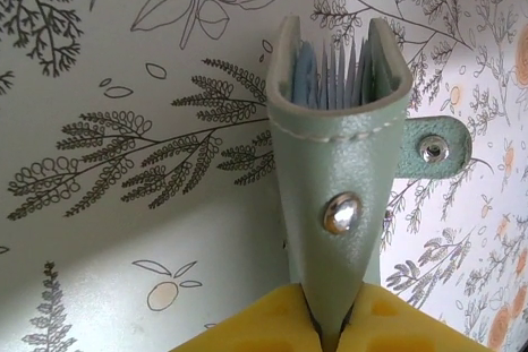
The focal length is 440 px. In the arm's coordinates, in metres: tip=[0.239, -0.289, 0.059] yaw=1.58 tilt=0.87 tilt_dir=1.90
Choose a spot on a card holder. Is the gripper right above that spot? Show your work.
Card holder: at (333, 162)
Spot straight below the gripper: (207, 253)
Offset right in the picture ~ -0.019 m, after correcting for the viewing angle (in raw pixels, the point is right of the landing spot)
Offset up in the picture ~ 0.039 m
Picture right, in the arm's axes = (cos(yaw), sin(yaw)) = (cos(1.58), sin(1.58)) = (-0.009, 1.000)
Picture up, in the arm's axes = (-sin(yaw), cos(yaw)) = (-1.000, -0.009)
Move = offset right * picture right + offset up * picture up = -0.019 * (-0.009, 1.000) + 0.039 * (-1.000, -0.009) = (-0.039, -0.019) m
Goal = tip + move = (0.239, -0.289) + (-0.039, -0.019) = (0.200, -0.308) m
Distance to move = sqrt((-0.039)**2 + (-0.019)**2) = 0.043 m
Lined up (within 0.02 m)? 0.043 >= 0.02, so no
